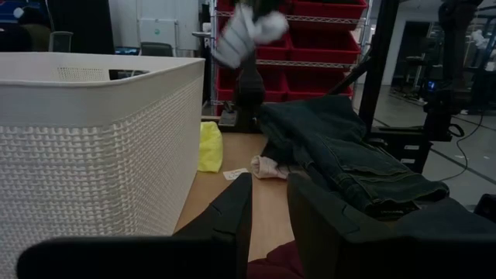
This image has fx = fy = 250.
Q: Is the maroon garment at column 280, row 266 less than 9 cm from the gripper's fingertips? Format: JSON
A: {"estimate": false}
